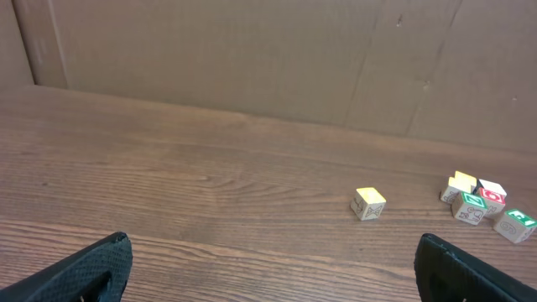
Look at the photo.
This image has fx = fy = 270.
To grab the cream wooden hammer cube at (367,204), do I steer left or right? Reply in plain English. Answer: My answer: right.
how much further does the gripper need to advance to be level with the cream wooden hammer cube at (367,204)
Reply in plain English. Answer: Roughly 21.4 cm.
Compared with the jaws, is the green-edged block at (472,200) on the left or the right? Reply in plain English. Answer: From what I can see, right.
What's the range from the camera to the green-edged block at (472,200)? Reply in plain English. Answer: It's about 37.9 cm away.
